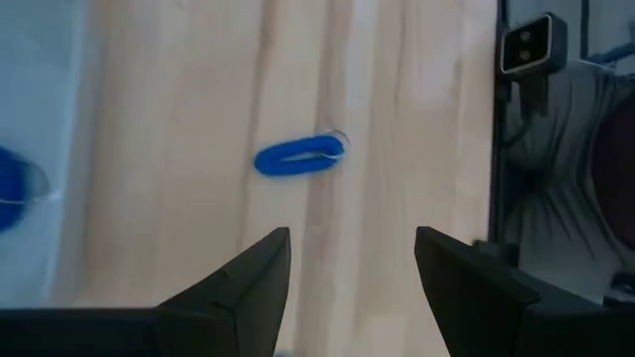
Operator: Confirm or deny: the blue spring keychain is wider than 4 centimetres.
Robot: no
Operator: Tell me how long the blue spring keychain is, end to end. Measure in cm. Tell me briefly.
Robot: In real life, the blue spring keychain is about 6.5 centimetres long.
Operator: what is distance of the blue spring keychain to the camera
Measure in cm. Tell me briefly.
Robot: Relative to the camera, the blue spring keychain sits at a depth of 22.5 centimetres.
